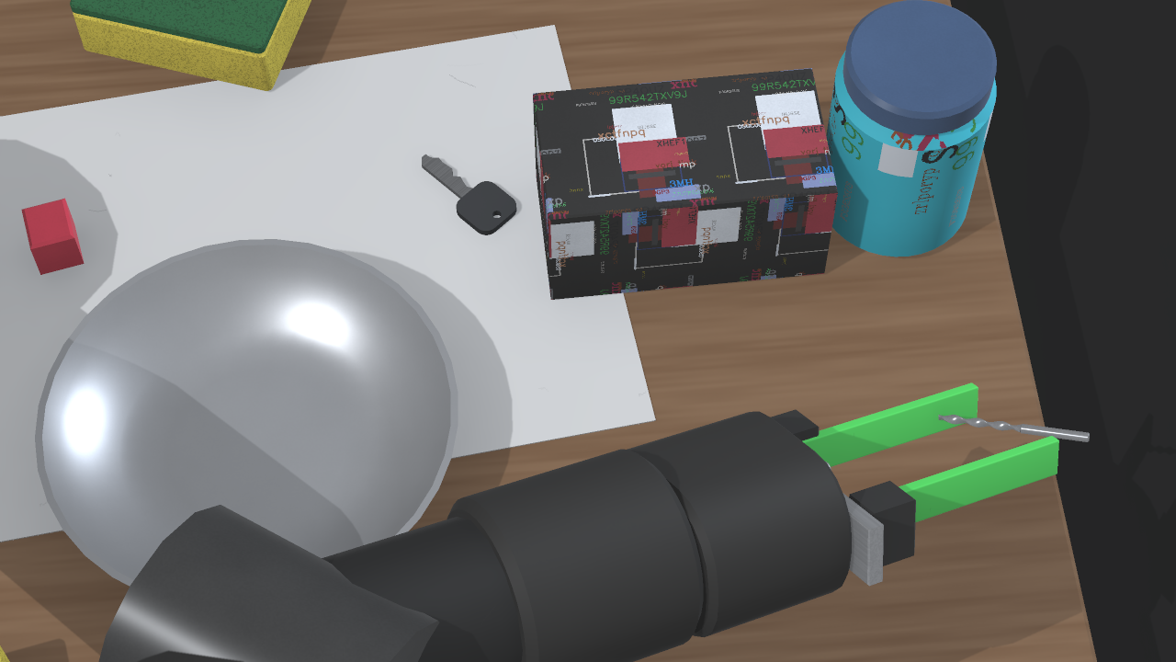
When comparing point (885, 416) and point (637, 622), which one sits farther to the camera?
point (885, 416)

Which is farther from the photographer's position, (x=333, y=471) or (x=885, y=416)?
(x=333, y=471)

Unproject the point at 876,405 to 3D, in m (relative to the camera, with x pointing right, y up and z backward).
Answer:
(0.124, -0.032, -0.932)

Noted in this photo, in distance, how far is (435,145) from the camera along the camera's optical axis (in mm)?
1003

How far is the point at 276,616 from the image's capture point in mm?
628

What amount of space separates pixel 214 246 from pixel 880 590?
1.044 feet

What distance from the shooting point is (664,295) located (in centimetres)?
96.1

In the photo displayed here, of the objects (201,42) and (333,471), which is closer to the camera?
(333,471)

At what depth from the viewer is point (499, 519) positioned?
0.67 metres

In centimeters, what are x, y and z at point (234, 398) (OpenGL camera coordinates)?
(-15.1, -2.9, -92.9)

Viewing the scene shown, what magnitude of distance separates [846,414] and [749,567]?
0.836 feet

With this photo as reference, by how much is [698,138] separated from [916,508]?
0.25 m

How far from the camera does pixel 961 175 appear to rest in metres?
0.92

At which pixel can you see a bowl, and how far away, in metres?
[247,404], 0.928 metres

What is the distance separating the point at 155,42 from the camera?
3.307 ft

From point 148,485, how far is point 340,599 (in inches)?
11.55

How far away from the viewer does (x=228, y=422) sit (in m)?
0.92

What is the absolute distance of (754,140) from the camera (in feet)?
3.03
